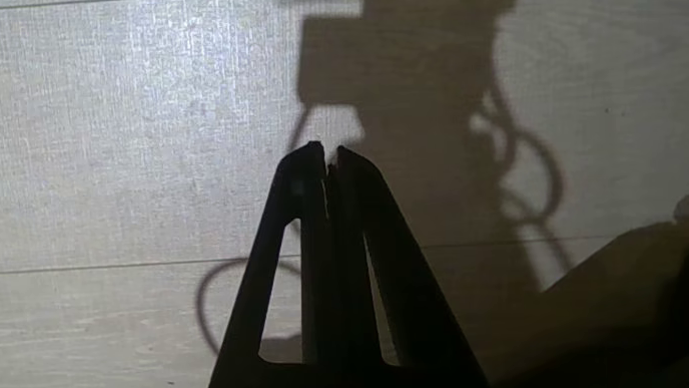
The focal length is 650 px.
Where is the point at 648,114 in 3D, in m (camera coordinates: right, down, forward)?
(0.220, -0.058, 0.503)

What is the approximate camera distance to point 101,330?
1.668ft

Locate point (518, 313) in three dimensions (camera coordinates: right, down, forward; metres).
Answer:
(0.136, 0.095, 0.538)

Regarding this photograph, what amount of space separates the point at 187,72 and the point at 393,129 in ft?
0.509

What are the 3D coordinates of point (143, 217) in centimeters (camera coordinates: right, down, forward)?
(-15.4, 1.8, 48.6)

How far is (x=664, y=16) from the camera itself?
1.585 feet

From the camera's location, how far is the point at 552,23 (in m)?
0.476

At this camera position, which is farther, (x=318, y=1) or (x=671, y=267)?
(x=671, y=267)

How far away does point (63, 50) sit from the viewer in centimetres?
44.6

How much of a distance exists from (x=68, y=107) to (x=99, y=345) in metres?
0.195

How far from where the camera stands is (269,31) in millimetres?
458

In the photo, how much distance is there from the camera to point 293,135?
48.0 cm

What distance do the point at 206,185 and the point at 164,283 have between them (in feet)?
0.287

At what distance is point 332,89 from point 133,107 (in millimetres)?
146

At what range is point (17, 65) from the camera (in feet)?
1.460

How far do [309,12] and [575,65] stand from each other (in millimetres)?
194

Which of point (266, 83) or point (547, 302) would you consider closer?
point (266, 83)

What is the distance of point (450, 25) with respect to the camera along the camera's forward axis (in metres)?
0.469

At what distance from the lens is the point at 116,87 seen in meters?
0.457

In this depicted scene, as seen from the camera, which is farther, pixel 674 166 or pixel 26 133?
pixel 674 166

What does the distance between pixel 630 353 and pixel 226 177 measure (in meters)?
0.355
